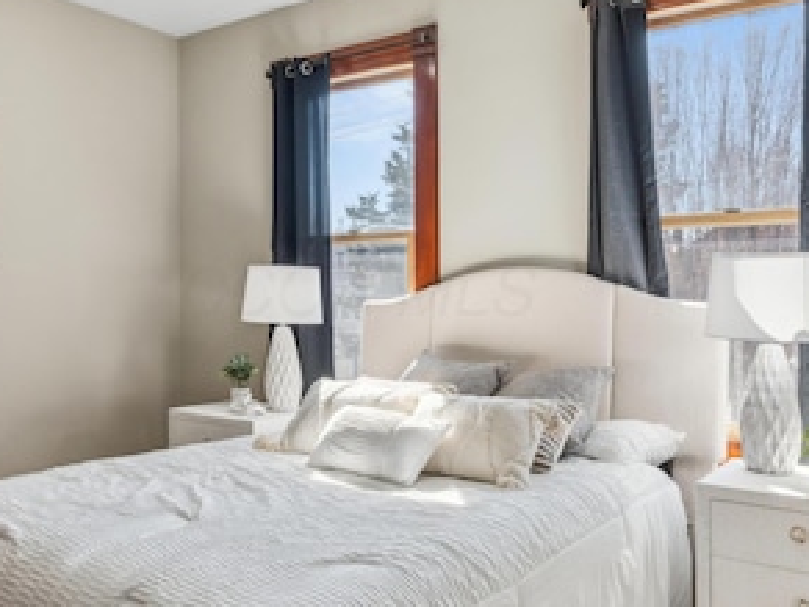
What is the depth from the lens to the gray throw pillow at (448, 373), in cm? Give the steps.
Edge pixels: (406, 368), (505, 380)
Real size across the view: about 36.3 cm
Size in the image = sqrt((505 - 406)^2 + (380 - 368)^2) = 100 px
Focal length: about 830 px
Distance from the camera = focal length * real size / size in the image = 830 * 36.3 / 100 = 301.3 cm
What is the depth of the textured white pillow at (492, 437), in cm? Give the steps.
Edge pixels: (424, 472), (539, 407)
Real size across the view: about 37.9 cm
Size in the image = sqrt((539 - 424)^2 + (472 - 407)^2) = 132 px
Distance from the camera = focal length * real size / size in the image = 830 * 37.9 / 132 = 238.3 cm
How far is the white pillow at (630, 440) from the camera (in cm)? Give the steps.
Edge pixels: (585, 438), (682, 447)
Real size across the view: about 30.8 cm
Size in the image = sqrt((682 - 585)^2 + (447 - 438)^2) = 97 px
Distance from the camera = focal length * real size / size in the image = 830 * 30.8 / 97 = 263.5 cm
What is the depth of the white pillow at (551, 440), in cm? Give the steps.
Edge pixels: (544, 399), (546, 472)
Real size across the view: about 21.9 cm
Size in the image = sqrt((546 - 544)^2 + (472 - 399)^2) = 73 px
Distance from the camera = focal length * real size / size in the image = 830 * 21.9 / 73 = 249.0 cm
